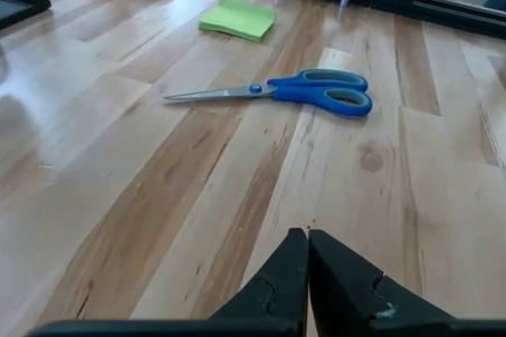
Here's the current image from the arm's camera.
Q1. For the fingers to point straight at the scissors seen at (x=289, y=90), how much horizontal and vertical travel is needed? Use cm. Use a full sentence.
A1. For a straight-on approach to the scissors seen at (x=289, y=90), shift the end effector 0.3cm to the left and 2.4cm up.

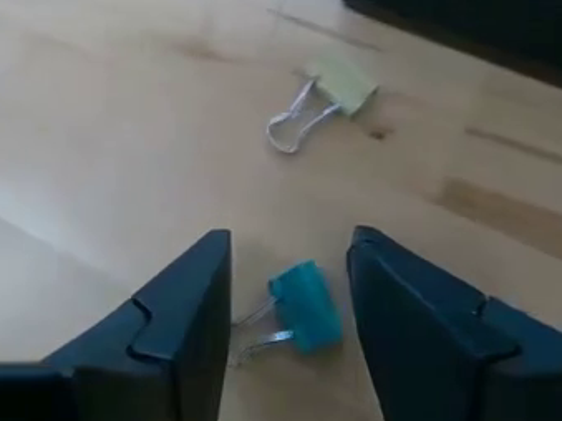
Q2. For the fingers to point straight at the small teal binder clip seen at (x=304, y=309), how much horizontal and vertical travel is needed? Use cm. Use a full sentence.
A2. For a straight-on approach to the small teal binder clip seen at (x=304, y=309), shift the end effector 0.1cm to the right and 0.9cm down.

